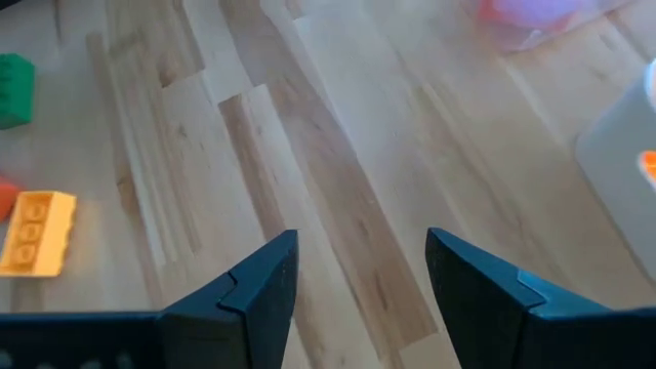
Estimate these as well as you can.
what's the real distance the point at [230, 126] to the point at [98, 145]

about 12.4 centimeters

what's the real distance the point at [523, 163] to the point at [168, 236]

about 27.6 centimeters

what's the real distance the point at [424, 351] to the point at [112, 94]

about 34.2 centimeters

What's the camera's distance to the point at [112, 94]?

about 30.8 centimeters

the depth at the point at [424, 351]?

about 21.7 centimeters

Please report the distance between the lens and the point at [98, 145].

about 29.5 centimeters

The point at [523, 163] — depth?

about 24.3 centimeters

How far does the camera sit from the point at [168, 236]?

about 26.1 centimeters

